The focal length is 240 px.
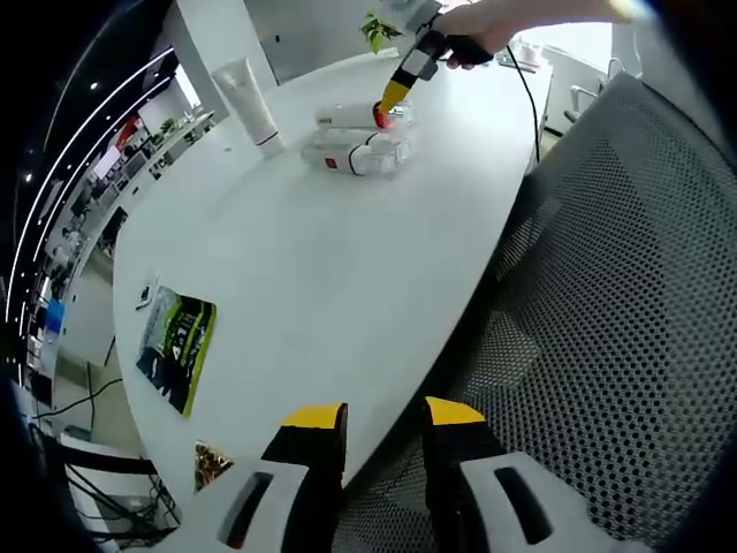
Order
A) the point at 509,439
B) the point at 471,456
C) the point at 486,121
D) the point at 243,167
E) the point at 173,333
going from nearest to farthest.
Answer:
the point at 471,456 < the point at 509,439 < the point at 173,333 < the point at 486,121 < the point at 243,167

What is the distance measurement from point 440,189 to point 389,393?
0.596 ft

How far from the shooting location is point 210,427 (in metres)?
0.143

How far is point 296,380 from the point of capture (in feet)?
0.502

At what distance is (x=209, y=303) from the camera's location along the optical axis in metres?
0.197

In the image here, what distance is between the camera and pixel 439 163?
233 mm

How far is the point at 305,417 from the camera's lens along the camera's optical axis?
0.291 feet

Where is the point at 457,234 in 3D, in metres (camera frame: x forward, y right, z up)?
(0.185, 0.062, 0.045)

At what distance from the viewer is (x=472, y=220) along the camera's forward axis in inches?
7.43

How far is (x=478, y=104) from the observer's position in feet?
1.023

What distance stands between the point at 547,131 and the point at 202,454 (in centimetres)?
250.5

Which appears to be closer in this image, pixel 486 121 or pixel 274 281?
pixel 274 281

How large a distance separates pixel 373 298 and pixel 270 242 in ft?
0.417

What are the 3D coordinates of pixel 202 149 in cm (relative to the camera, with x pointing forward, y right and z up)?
(53.3, -58.3, 46.3)

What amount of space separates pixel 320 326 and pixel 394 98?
26.7 cm

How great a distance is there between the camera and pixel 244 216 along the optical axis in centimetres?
25.5

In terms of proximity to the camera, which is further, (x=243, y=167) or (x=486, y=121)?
(x=243, y=167)
